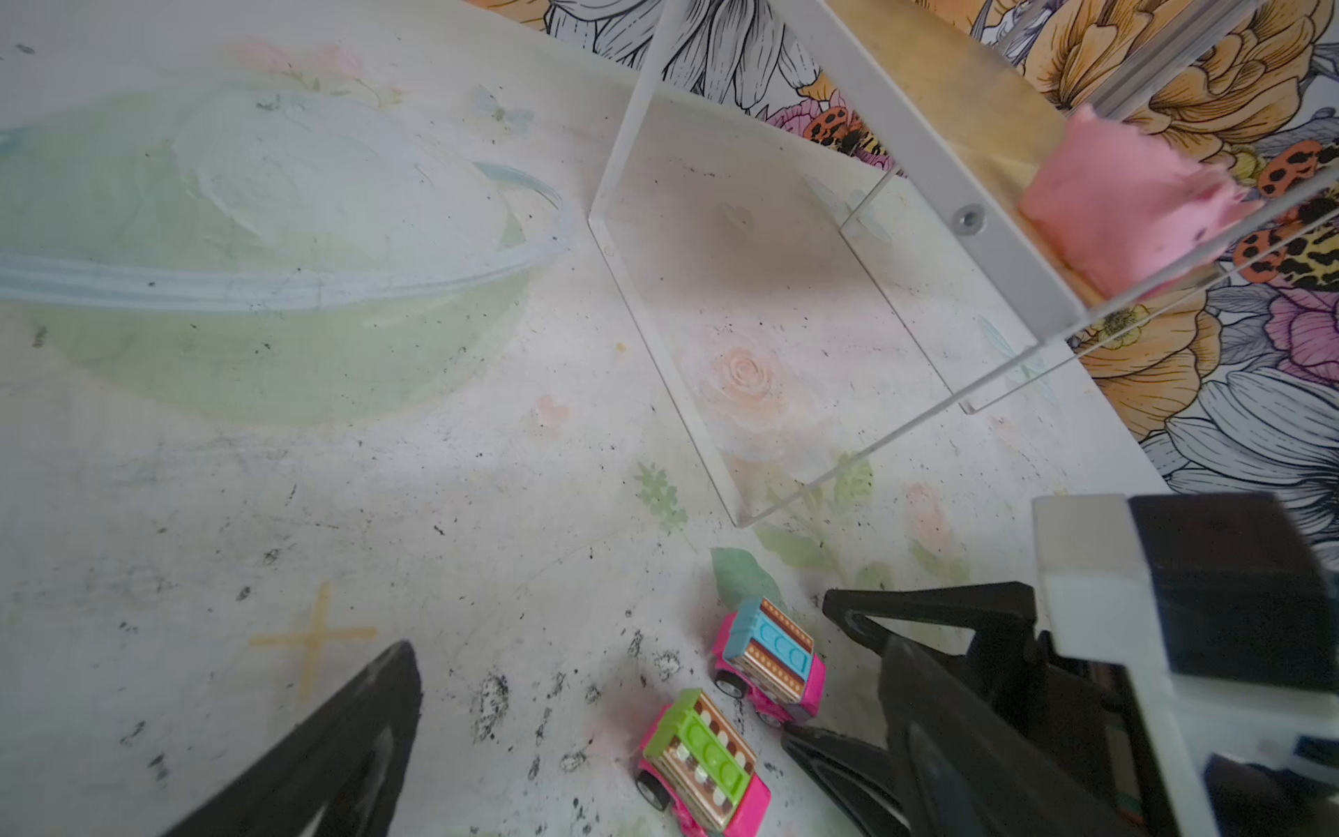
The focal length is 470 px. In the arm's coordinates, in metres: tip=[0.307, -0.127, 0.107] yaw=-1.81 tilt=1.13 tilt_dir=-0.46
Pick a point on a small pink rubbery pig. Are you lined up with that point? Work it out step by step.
Small pink rubbery pig: pixel (1123, 204)
Where the gripper would land if lowered straight down: (535, 713)
Error right in the image ≈ 0.095 m
Error up in the image ≈ 0.092 m
Image right, in the arm's axes = (cos(yaw), sin(yaw)) = (cos(-1.81), sin(-1.81)) = (-0.237, -0.972)
Image up, in the arm's axes = (-sin(yaw), cos(yaw)) = (0.972, -0.237)
Move = error right * image right + error up * image up = 0.095 * (-0.237, -0.972) + 0.092 * (0.972, -0.237) = (0.067, -0.114) m
New position = tip + move = (0.307, -0.127) + (0.067, -0.114) = (0.374, -0.241) m
Distance to move = sqrt(0.067^2 + (-0.114)^2) = 0.132 m
Lined up (within 0.02 m)? 0.132 >= 0.02, so no
